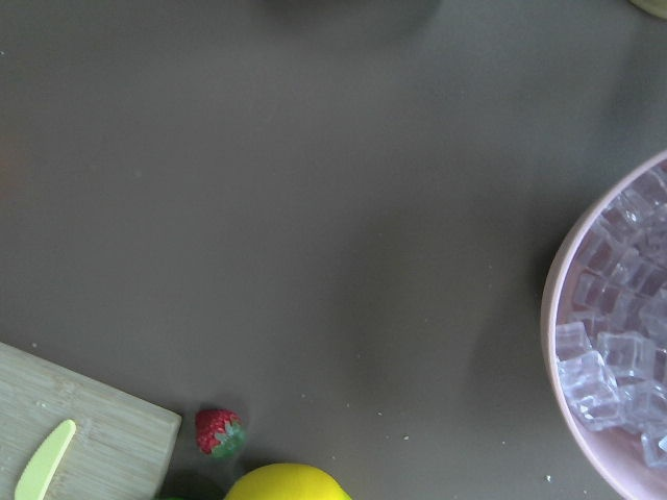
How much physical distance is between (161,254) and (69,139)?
11.3 centimetres

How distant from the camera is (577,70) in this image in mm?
323

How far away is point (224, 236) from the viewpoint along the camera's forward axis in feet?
1.162

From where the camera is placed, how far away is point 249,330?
0.354 metres

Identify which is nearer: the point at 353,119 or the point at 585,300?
the point at 585,300

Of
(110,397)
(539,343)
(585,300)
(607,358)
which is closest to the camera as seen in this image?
(607,358)

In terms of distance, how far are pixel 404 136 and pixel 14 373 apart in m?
0.340

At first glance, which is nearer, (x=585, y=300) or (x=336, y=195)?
(x=585, y=300)

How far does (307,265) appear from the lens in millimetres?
348

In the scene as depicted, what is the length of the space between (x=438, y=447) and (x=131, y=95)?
1.115ft

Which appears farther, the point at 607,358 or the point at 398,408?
the point at 398,408

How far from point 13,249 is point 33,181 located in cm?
5.5

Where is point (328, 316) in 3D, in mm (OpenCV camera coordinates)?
(-4, 49, 348)

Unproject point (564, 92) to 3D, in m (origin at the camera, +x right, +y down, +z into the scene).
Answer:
(0.155, -0.105, 0.324)

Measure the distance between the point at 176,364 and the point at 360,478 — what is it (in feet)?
0.520

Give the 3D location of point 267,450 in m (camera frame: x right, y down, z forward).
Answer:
(-0.050, 0.149, 0.355)

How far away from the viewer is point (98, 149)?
0.363 m

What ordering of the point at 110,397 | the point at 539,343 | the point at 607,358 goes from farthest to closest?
the point at 110,397, the point at 539,343, the point at 607,358

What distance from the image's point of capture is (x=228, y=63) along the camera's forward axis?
0.350m

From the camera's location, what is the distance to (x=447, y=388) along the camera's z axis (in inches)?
13.35

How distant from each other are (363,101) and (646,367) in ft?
0.789

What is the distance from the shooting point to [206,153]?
354 millimetres

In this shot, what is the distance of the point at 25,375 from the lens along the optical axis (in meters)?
0.362
